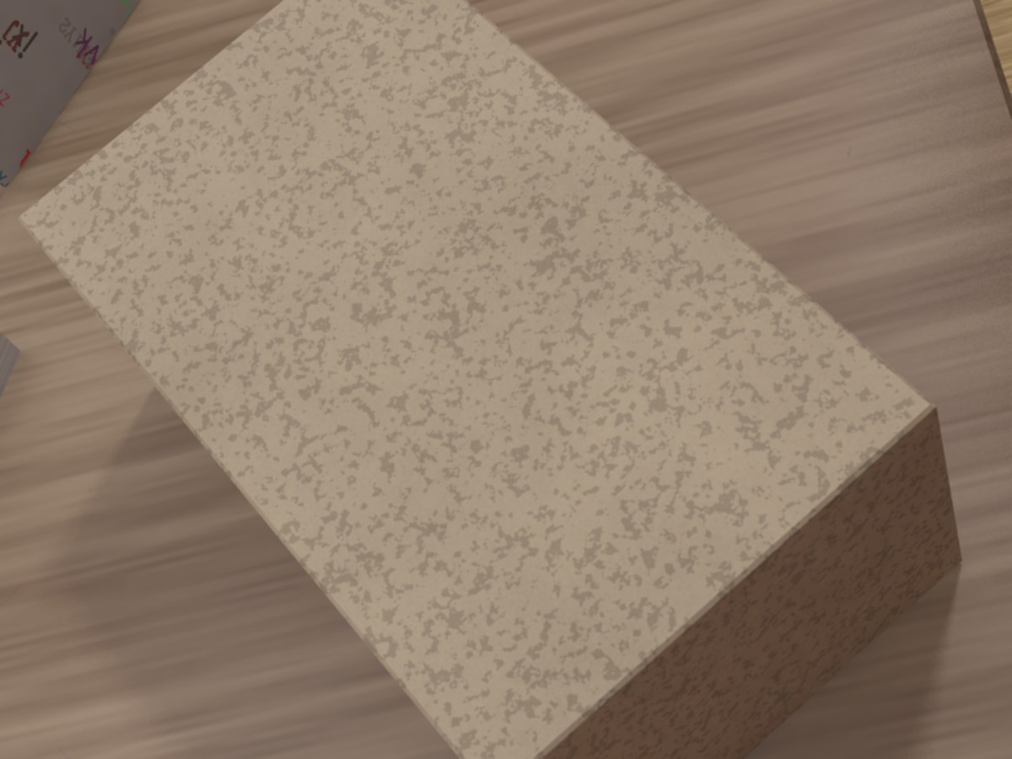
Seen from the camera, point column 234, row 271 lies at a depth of 399mm.
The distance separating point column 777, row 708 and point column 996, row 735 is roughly 45mm.
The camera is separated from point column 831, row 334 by 354mm.
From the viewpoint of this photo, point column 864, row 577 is 376mm away.
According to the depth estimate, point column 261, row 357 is 387mm from the camera.
